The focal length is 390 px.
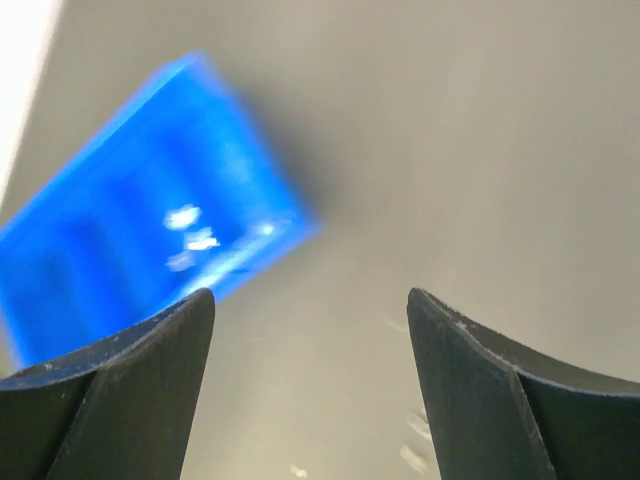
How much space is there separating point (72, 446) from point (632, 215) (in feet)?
1.30

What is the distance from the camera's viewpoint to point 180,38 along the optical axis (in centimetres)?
47.2

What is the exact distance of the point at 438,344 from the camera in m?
0.11

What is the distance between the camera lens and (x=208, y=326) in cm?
13.7

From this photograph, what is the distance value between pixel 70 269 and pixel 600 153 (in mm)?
599

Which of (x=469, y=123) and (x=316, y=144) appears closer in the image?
(x=469, y=123)

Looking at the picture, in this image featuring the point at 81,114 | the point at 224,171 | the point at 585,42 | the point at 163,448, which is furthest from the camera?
the point at 81,114

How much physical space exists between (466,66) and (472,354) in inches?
13.91

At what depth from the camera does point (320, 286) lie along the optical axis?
0.40 metres

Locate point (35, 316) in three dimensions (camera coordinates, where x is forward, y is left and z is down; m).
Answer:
(0.457, 0.335, 0.086)

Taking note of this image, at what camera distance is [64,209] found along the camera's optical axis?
45.3 centimetres

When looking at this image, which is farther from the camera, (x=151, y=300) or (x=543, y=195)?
(x=151, y=300)

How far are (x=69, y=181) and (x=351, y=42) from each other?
333 millimetres

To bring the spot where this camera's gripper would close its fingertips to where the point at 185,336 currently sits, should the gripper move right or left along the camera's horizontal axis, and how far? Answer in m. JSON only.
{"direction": "left", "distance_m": 0.035}

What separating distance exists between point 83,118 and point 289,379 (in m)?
0.43

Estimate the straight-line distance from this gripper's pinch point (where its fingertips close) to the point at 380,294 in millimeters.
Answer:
243

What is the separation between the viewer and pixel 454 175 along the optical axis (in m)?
0.36

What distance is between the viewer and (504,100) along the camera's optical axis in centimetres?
35.3

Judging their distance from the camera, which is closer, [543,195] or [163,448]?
[163,448]

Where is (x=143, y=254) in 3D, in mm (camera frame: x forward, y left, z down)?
(468, 212, 13)

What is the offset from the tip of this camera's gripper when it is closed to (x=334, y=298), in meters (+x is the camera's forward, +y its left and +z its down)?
(0.247, -0.018, 0.036)

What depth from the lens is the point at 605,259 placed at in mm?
323

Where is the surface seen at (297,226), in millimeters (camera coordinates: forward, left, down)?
(372, 21, -16)

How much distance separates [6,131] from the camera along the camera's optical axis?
1.953 ft

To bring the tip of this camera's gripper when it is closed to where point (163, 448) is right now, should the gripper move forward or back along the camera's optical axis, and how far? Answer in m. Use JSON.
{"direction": "back", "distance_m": 0.051}

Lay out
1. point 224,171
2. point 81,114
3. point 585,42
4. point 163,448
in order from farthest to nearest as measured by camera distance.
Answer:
1. point 81,114
2. point 224,171
3. point 585,42
4. point 163,448

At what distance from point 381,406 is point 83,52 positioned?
58.1 centimetres
